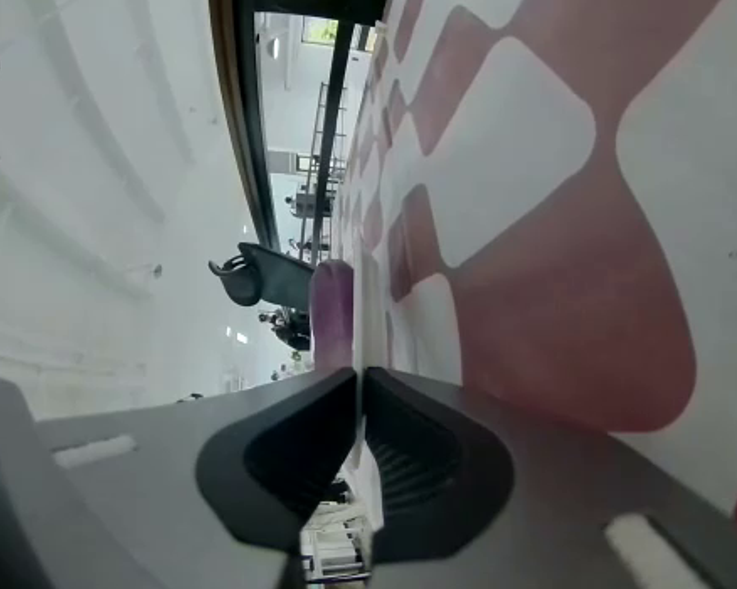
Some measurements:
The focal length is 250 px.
Q1. distance the surface at 406,133 and the surface at 428,429
A1. Close to 18.9 centimeters.

Q2. For this image, determine the depth of the surface at 461,298.
A2. Approximately 10.6 centimeters.

Q3. Can you tell how much farther the camera is from the surface at 259,254 than from the surface at 428,429?
A3. Something like 74.1 centimeters.

Q4. How big is the depth gap between the surface at 406,71 and the surface at 466,278?
A4. By about 5.9 centimeters.

Q5. Does the camera see the surface at 446,335 from a shorter distance than the surface at 406,133? (Y/N)
A5. Y

Q6. Distance of the surface at 466,278 relative to the surface at 406,71?
A6. The distance is about 18.8 centimeters.

Q7. What's the straight distance from the surface at 446,335 over to the surface at 259,254?
A7. They're about 82.0 centimeters apart.

